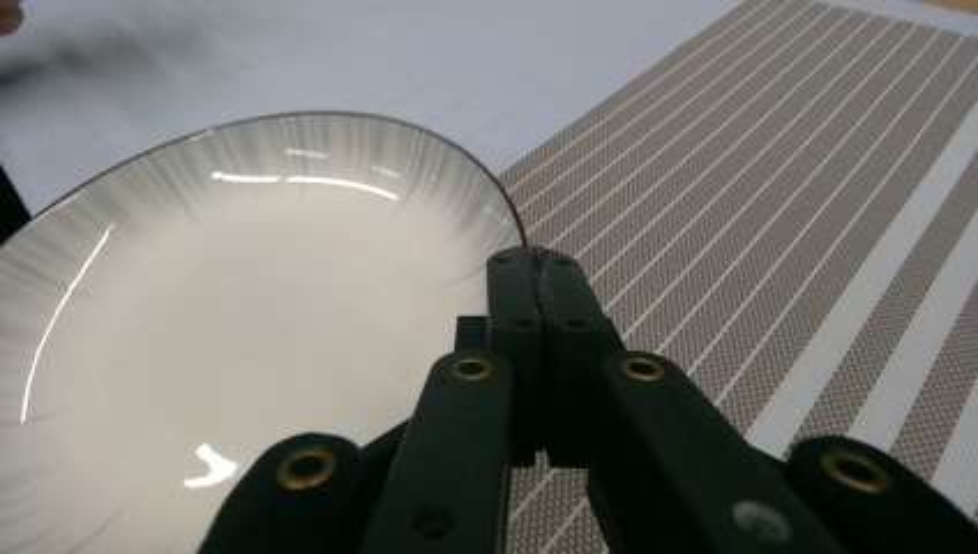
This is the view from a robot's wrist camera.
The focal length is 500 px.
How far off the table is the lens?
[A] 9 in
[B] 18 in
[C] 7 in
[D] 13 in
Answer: C
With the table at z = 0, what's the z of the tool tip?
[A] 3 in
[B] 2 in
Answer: A
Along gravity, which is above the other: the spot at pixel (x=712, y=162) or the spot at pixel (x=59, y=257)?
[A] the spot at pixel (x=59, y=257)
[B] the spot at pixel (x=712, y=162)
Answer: A
